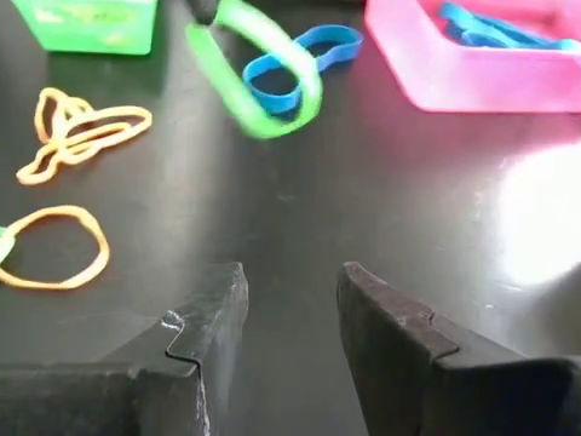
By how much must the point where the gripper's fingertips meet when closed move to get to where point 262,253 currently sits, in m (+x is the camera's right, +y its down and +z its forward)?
(-0.020, 0.004, 0.135)

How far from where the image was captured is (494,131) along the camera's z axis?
0.36 meters

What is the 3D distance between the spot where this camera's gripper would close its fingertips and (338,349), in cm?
12.3

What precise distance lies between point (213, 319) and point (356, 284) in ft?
0.12

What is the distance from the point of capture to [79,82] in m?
0.31

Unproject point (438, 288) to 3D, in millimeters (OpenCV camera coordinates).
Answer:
(92, 44, 253)

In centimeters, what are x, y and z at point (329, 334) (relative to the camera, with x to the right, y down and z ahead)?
(2.1, 6.5, 22.2)

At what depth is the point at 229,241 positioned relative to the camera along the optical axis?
0.806ft

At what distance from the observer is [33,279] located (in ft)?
0.68

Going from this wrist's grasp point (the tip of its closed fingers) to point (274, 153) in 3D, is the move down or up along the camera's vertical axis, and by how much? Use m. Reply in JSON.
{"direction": "up", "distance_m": 0.067}

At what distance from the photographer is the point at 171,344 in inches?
2.42

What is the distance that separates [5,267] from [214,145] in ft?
0.51

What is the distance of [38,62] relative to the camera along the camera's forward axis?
316 mm

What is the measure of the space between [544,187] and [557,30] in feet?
0.89

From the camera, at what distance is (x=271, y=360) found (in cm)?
20.7

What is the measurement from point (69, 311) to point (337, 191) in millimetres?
186

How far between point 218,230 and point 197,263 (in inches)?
1.06

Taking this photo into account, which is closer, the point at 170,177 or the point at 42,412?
the point at 42,412

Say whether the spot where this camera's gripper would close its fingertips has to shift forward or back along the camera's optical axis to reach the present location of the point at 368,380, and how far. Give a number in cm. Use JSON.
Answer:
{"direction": "back", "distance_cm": 2.5}

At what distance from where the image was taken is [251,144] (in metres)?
0.30

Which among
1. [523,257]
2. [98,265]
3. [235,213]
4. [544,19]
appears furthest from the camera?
[544,19]

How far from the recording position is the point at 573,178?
0.34m

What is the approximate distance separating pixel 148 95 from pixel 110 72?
0.149 feet

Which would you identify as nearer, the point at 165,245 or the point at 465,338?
the point at 465,338

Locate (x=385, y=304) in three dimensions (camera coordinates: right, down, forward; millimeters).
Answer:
(19, 17, 80)

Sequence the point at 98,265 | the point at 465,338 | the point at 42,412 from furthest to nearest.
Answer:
the point at 98,265, the point at 465,338, the point at 42,412

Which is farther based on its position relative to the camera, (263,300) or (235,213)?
(235,213)
